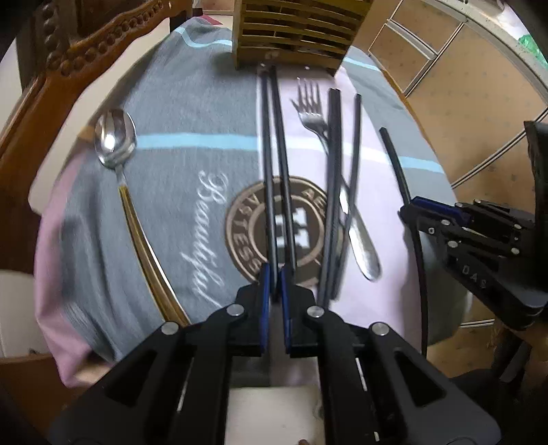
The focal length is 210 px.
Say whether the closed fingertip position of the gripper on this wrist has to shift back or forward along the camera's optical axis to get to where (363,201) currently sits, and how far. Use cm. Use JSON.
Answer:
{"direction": "forward", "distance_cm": 2.1}

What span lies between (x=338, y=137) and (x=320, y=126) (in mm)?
20

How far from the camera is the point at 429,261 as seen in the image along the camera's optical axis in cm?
14.0

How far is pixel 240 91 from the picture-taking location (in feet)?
0.591

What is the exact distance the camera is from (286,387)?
0.310 ft

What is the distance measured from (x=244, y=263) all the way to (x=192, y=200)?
5.3 cm

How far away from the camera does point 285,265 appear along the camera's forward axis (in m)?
0.121

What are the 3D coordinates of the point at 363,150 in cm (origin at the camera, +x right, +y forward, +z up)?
(8.1, 17.5, 6.1)

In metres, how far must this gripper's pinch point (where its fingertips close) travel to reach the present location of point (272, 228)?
0.028

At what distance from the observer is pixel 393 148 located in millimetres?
184

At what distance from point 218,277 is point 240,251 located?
0.81 inches

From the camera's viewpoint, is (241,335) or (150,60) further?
(150,60)

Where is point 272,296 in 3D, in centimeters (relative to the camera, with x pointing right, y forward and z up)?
(-0.1, 11.5, -4.6)

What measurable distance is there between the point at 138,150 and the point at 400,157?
0.241m

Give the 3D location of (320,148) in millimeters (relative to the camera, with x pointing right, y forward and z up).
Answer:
(38, 165, 57)

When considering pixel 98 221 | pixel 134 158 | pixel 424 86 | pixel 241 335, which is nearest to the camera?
pixel 241 335

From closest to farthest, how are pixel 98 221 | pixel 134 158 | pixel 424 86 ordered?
pixel 98 221 → pixel 134 158 → pixel 424 86

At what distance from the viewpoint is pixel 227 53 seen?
207mm

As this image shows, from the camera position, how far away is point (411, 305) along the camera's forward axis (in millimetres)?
125

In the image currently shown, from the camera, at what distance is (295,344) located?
63 millimetres

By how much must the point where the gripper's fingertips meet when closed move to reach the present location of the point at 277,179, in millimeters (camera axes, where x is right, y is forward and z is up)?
(2, 16, 61)

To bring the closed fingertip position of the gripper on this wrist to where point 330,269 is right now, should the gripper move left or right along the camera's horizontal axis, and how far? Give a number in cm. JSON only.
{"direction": "right", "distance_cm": 3.5}

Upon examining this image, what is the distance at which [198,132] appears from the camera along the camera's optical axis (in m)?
0.151

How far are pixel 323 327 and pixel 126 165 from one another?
16.3 centimetres

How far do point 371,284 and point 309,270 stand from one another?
1.81 inches

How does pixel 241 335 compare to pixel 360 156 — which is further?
pixel 360 156
